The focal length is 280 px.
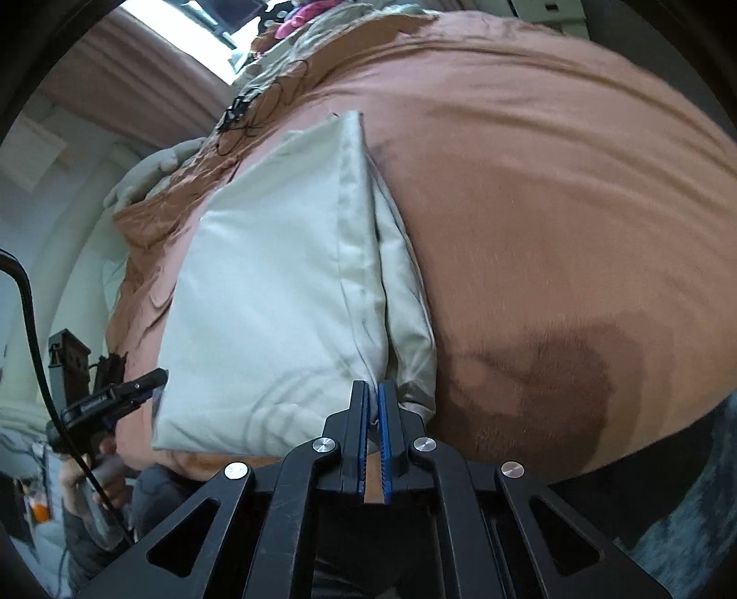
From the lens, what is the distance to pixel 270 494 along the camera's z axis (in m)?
0.063

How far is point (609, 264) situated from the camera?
0.431 ft

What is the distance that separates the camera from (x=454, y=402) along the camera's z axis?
15.9cm

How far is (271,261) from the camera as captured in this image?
0.248m

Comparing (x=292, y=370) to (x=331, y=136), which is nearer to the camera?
(x=292, y=370)

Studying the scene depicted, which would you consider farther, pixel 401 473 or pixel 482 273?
pixel 482 273

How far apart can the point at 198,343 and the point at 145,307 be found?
0.737 m

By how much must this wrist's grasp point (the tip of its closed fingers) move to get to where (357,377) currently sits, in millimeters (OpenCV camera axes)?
(-9, -4, 20)

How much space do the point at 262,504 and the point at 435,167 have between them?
268 millimetres

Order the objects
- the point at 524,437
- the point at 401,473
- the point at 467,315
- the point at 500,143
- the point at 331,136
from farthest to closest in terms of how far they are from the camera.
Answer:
the point at 331,136 → the point at 500,143 → the point at 467,315 → the point at 524,437 → the point at 401,473

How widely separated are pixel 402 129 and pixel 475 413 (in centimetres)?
30.7

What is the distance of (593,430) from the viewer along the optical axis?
0.108 m

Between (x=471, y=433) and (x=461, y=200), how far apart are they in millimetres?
169

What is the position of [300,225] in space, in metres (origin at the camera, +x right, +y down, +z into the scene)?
(-0.065, -0.083, 0.244)

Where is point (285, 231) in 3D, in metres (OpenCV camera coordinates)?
(-0.082, -0.081, 0.254)

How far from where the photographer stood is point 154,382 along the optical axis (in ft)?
0.829

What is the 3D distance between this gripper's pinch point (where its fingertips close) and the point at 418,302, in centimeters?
5.5

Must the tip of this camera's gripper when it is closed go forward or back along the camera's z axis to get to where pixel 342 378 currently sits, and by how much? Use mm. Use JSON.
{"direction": "forward", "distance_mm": 26}

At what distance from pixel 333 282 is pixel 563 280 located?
5.95 inches

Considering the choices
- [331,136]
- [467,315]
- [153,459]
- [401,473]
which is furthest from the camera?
[153,459]

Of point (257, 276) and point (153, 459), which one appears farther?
point (153, 459)

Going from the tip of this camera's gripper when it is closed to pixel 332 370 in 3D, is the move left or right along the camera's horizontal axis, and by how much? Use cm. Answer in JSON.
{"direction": "left", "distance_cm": 2.4}

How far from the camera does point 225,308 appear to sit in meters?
0.261

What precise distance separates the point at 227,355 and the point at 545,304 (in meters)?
0.253

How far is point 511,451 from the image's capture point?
5.14 inches

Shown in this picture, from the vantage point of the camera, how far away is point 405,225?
0.225 meters

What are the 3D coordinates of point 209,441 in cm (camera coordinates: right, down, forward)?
(-13.9, 10.8, 19.9)
